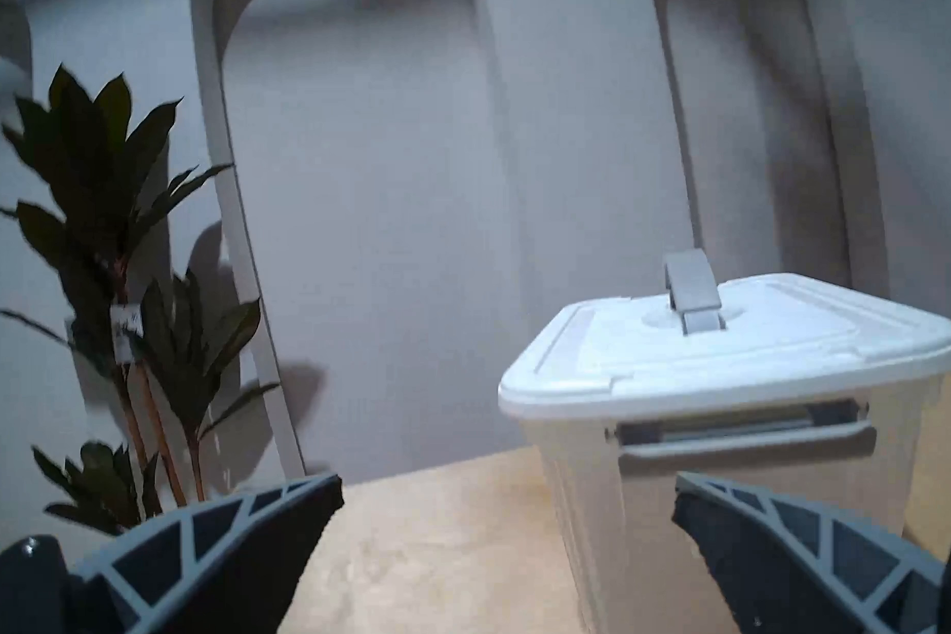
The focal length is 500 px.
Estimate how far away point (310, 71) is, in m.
1.42
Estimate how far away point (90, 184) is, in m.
0.88
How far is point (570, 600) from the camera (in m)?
0.33
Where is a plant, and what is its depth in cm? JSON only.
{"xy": [186, 363], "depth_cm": 112.6}
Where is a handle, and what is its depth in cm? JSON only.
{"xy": [743, 441], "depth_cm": 20.4}
